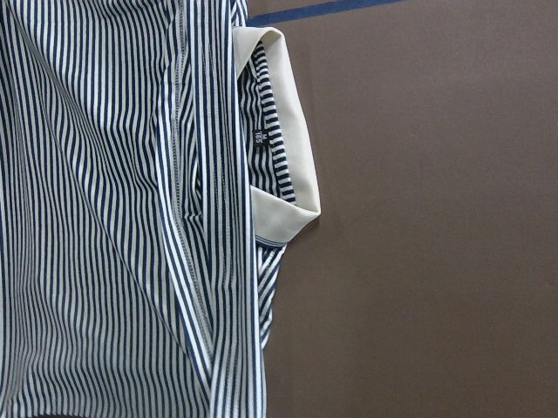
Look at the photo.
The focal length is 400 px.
> What's the distance from my viewpoint to the surface at x=370, y=384?
Close to 0.294 meters.
> Range to the surface at x=430, y=71?
0.304 meters.
> Determine the distance from the surface at x=370, y=384 to the surface at x=23, y=394.
Just about 0.297 meters.
> Tell me the distance from the viewpoint to the surface at x=505, y=274.
About 0.277 meters from the camera.
